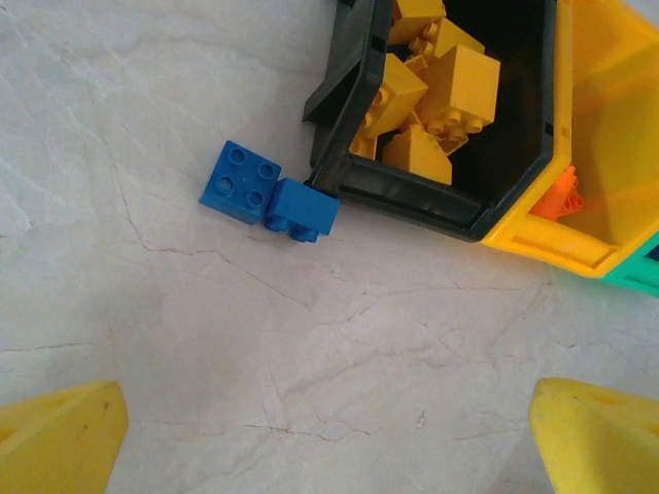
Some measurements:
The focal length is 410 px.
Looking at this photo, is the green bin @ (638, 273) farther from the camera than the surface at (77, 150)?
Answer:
yes
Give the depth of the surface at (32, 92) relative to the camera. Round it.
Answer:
Looks like 19 cm.
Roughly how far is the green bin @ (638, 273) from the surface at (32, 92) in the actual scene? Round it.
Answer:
About 41 cm, straight-line.
